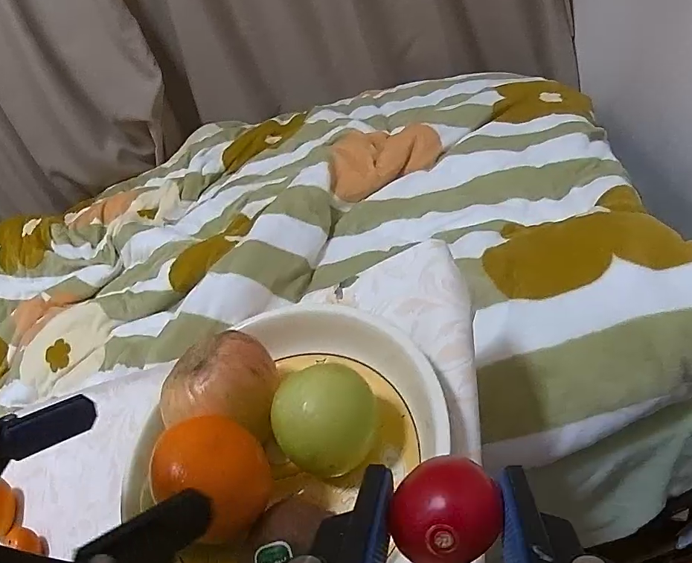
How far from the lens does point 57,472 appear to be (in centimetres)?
32.0

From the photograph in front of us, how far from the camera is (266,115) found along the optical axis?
1.378m

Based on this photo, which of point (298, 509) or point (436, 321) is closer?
point (298, 509)

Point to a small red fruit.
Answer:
(444, 513)

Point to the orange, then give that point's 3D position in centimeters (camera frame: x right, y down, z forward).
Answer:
(210, 467), at (-5.8, 7.3, 17.2)

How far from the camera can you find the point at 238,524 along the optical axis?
16.9cm

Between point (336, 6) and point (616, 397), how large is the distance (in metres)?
1.201

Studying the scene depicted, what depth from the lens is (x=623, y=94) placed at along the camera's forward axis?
816 mm

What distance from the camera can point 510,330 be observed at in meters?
0.397

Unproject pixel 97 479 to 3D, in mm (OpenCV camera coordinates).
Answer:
(-204, 139, 297)

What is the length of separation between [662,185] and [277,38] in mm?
1074

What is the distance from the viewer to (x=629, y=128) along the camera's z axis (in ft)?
2.746

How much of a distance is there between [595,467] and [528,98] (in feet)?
2.497

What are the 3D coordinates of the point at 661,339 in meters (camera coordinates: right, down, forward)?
(0.269, 0.042, 0.323)

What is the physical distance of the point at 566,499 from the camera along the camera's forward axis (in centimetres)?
41.5

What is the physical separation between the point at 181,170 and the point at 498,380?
1041mm

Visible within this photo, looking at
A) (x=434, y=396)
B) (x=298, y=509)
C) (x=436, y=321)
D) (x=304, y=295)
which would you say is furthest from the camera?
(x=304, y=295)

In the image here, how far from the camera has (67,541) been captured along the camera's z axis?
265mm

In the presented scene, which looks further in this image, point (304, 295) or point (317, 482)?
point (304, 295)
